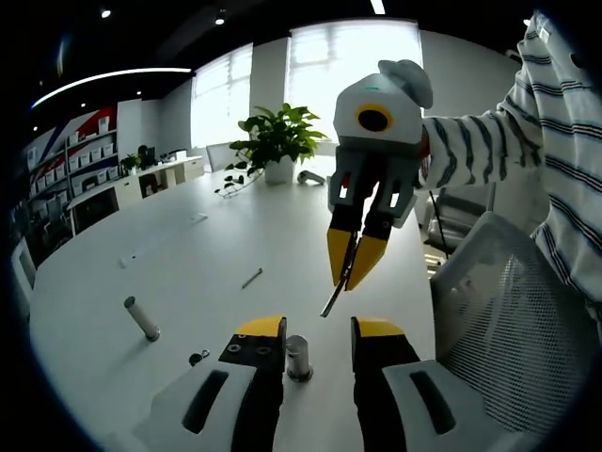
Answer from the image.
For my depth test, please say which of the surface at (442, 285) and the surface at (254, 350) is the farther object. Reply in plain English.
The surface at (442, 285) lies farther out.
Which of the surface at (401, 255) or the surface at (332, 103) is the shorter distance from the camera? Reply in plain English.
Should be the surface at (401, 255).
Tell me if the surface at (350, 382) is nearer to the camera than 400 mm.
yes
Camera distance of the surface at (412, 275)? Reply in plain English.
317 mm from the camera.
